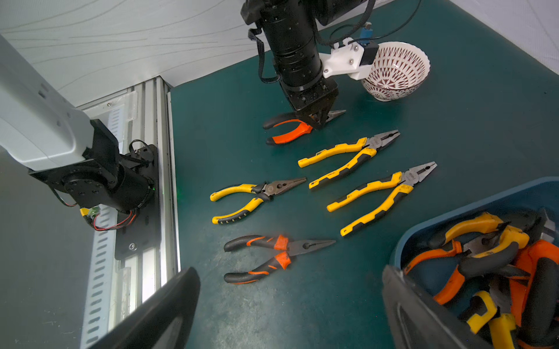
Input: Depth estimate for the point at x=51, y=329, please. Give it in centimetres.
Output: It's 29.4 cm away.
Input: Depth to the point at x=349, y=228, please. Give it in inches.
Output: Looks like 11.3 in.
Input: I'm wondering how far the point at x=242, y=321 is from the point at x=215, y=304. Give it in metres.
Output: It's about 0.046 m.
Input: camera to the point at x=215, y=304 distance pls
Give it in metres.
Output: Looks like 0.278 m.
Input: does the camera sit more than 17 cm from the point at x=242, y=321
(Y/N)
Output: Y
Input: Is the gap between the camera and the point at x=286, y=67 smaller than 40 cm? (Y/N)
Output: Y
